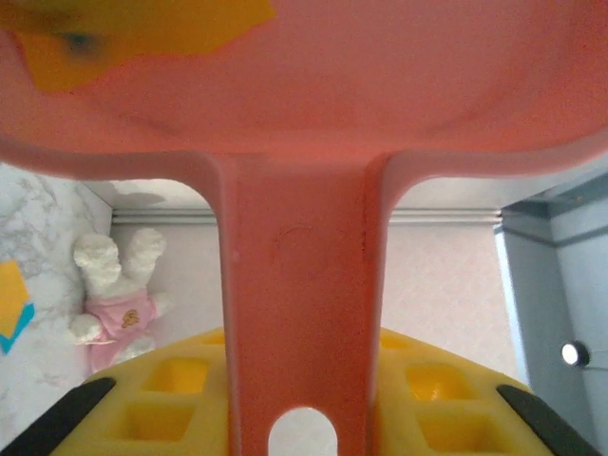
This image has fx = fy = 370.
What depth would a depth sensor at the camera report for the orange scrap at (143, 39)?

Close to 84 mm.

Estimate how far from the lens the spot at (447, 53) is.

83 mm.

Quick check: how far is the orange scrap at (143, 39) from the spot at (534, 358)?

2870 mm

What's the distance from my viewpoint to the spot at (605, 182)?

It's roughly 2322 mm from the lens.

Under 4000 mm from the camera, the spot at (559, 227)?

yes

